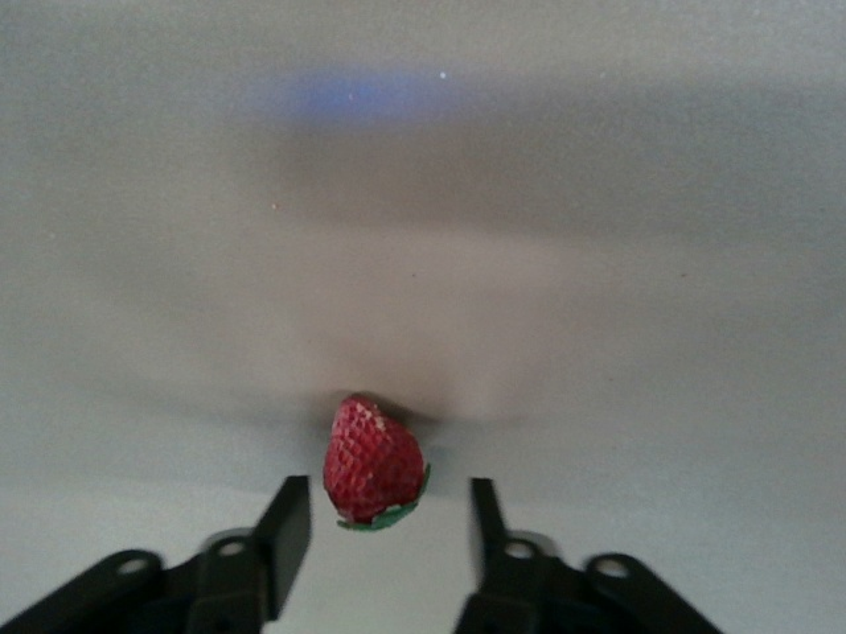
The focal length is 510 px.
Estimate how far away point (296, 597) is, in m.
0.210
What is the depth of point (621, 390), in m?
0.155
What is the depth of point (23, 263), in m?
0.136
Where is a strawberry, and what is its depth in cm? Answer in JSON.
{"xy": [374, 472], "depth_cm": 14.3}
